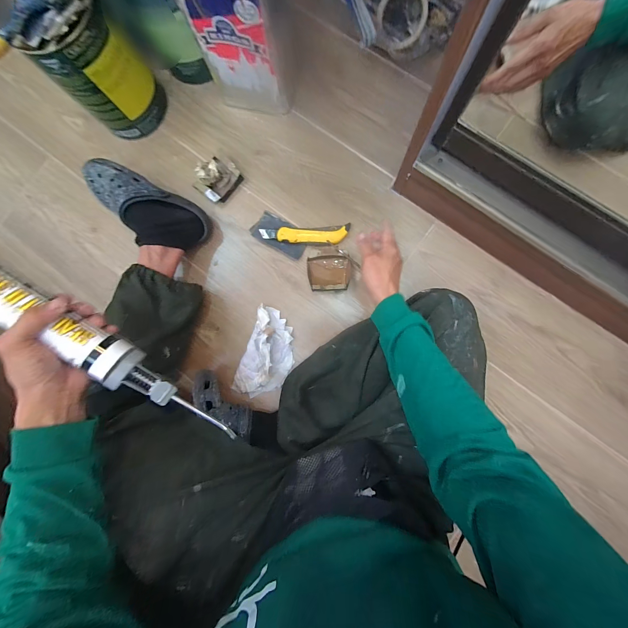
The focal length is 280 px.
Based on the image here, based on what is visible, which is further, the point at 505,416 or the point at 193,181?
the point at 193,181

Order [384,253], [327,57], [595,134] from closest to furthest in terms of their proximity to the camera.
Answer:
[384,253], [595,134], [327,57]

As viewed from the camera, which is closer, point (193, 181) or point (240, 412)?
point (240, 412)

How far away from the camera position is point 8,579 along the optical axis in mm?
257

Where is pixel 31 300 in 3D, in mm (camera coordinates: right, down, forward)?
(-301, -15, 294)

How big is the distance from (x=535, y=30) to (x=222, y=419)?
2.740 feet

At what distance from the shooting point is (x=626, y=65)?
43.2cm

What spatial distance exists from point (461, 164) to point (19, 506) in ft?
2.401

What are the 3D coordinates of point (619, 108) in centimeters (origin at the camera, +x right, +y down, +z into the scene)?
(50.9, -34.2, 45.8)

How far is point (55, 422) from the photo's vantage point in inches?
11.58

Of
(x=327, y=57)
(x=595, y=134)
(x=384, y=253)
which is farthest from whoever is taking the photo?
(x=327, y=57)

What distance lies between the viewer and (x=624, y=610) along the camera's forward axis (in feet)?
0.652

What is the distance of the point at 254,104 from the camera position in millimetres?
595

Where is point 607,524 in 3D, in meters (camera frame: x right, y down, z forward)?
(0.536, 0.384, 0.504)

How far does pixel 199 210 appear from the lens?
570 millimetres

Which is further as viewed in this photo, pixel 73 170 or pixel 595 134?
pixel 73 170

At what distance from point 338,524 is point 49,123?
3.260ft

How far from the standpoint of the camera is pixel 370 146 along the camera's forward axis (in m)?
0.604

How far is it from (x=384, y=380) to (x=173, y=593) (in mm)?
401

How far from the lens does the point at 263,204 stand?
0.602m

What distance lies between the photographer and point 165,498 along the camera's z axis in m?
0.395

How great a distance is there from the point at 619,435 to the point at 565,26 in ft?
2.343

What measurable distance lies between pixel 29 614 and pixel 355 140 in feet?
2.703
